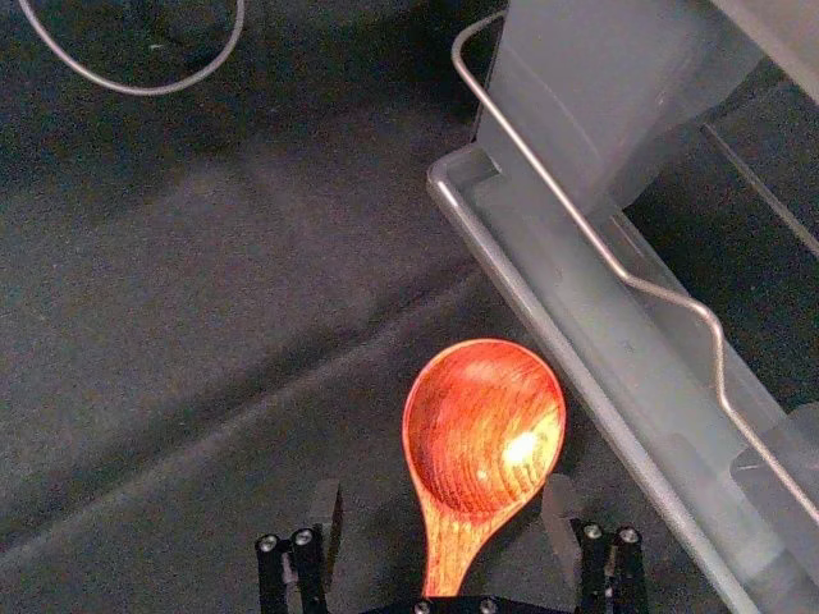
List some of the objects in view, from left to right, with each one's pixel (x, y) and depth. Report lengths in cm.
- metal wire: [190, 81]; 26.0 cm
- wooden spoon: [483, 427]; 19.3 cm
- gray plastic dish rack: [584, 102]; 14.7 cm

